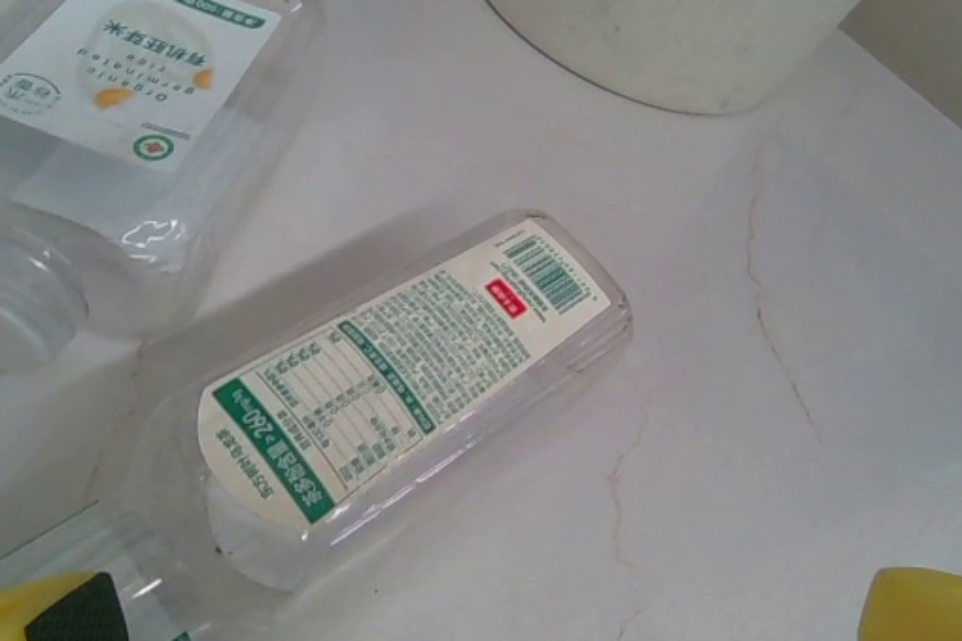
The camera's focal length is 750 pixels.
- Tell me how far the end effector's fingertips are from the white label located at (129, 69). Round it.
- The white label located at (129, 69) is 0.21m away.
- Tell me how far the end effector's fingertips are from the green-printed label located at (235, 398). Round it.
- The green-printed label located at (235, 398) is 0.10m away.
